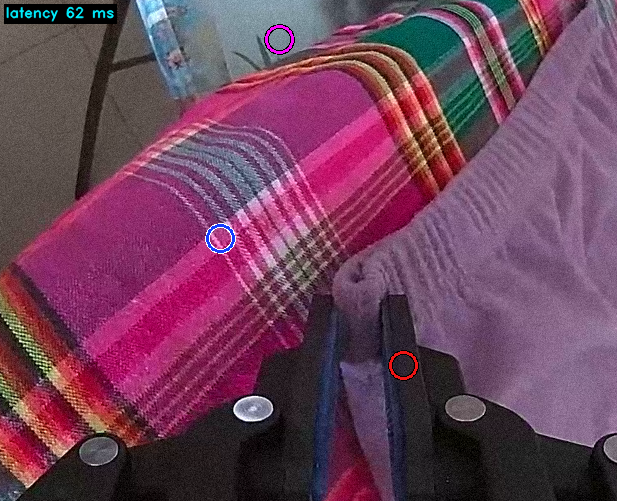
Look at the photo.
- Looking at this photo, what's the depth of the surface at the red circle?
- 9.3 cm.
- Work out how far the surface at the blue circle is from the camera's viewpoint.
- 11.9 cm.
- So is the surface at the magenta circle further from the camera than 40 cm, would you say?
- No.
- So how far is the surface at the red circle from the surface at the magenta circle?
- 24.0 cm.
